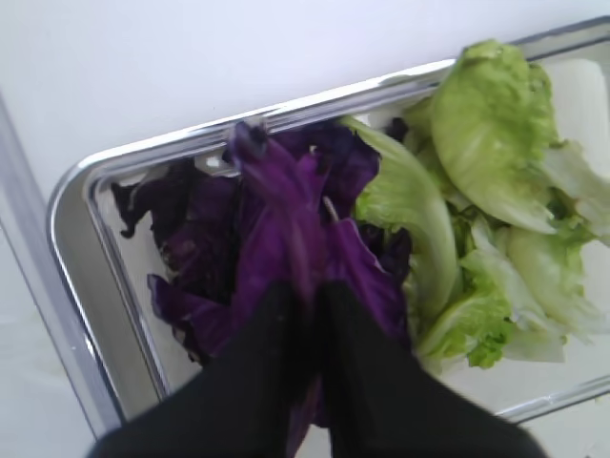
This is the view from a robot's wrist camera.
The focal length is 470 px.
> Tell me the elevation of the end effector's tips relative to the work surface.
The drop is 8.5cm.
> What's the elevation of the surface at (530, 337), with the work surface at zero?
It's 2.7cm up.
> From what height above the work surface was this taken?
The camera is at 19.8cm.
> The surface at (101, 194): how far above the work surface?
It's 4.4cm up.
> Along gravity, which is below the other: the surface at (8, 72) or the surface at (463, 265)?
It's the surface at (8, 72).
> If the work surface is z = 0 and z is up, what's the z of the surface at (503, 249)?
It's 2.7cm up.
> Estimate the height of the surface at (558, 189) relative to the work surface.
It's 3.3cm up.
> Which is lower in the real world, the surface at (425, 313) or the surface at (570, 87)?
It's the surface at (570, 87).
